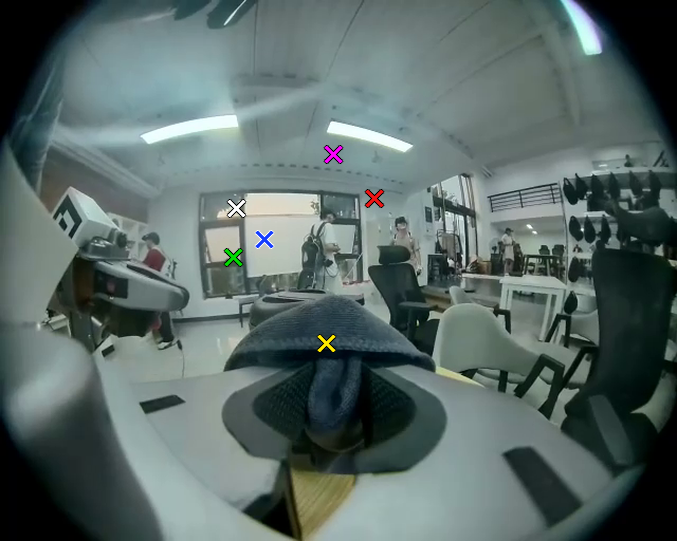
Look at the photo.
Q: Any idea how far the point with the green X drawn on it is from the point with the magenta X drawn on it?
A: 2.84 meters
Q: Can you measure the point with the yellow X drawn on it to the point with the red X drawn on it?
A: 4.27 meters
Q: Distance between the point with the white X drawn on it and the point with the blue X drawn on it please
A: 0.92 meters
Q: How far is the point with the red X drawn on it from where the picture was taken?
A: 3.76 meters
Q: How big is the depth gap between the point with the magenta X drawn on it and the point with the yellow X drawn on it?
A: 2.47 meters
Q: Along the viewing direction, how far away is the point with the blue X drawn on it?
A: 3.21 meters
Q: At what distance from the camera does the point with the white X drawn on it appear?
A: 2.91 meters
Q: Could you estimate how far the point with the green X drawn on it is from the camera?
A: 2.98 meters
